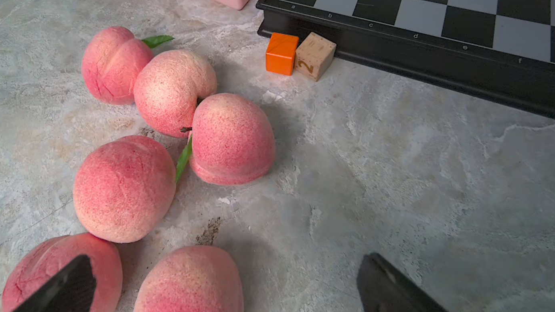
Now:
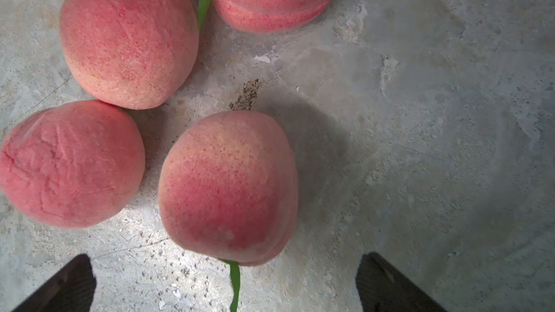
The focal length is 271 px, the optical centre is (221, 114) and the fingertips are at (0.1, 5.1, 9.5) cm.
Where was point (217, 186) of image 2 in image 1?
[181, 304]
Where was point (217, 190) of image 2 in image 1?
[180, 307]
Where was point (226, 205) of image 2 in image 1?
out of view
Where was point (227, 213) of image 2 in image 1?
out of view
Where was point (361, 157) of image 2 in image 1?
[296, 291]
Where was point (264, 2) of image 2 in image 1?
[222, 171]
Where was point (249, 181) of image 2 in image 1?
[203, 302]
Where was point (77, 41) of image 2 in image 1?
[87, 196]
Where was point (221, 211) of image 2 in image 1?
out of view
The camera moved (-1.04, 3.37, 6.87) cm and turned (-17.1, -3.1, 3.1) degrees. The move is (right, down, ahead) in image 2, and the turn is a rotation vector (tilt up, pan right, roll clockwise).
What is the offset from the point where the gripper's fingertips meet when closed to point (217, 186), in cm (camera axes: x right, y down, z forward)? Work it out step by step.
In image 1: (181, 304)
Lens distortion: small, but non-square pixels can throw off triangulation
Depth by eye ≈ 12.0 cm
Right of the camera ≈ -0.1 cm
Down from the camera ≈ 3.0 cm
Offset = (right, down, depth) - fingertips = (-0.1, 3.0, 12.0) - (0.1, 5.1, 9.5) = (-0.2, -2.1, 2.5) cm
Between the fingers? no
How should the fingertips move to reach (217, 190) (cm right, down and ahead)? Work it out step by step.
In image 1: (180, 307)
Lens distortion: small, but non-square pixels can throw off triangulation
Depth by eye ≈ 11.9 cm
Right of the camera ≈ -0.2 cm
Down from the camera ≈ 3.1 cm
Offset = (right, down, depth) - fingertips = (-0.2, 3.1, 11.9) - (0.1, 5.1, 9.5) = (-0.3, -2.0, 2.4) cm
Between the fingers? no
